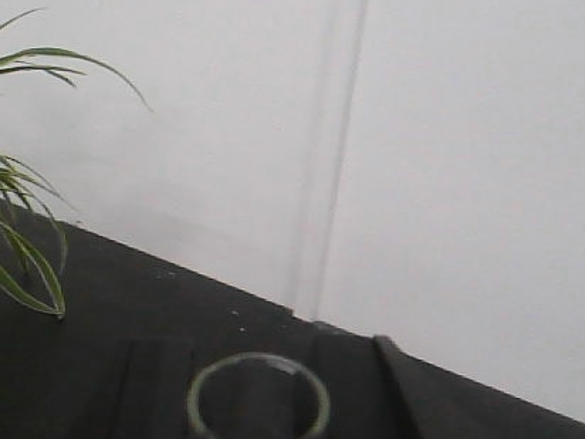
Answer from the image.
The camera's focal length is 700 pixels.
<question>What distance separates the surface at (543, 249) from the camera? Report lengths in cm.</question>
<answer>Roughly 71.3 cm.</answer>
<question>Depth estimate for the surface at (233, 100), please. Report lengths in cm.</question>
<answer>Roughly 85.3 cm.</answer>
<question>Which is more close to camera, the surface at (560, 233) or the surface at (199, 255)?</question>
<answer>The surface at (560, 233).</answer>
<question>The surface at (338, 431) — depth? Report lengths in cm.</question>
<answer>Roughly 9.4 cm.</answer>
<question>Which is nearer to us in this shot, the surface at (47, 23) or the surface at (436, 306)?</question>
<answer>The surface at (436, 306).</answer>
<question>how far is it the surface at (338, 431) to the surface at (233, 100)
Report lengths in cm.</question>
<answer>Roughly 78.2 cm.</answer>
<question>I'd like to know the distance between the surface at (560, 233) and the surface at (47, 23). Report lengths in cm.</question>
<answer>Roughly 73.2 cm.</answer>
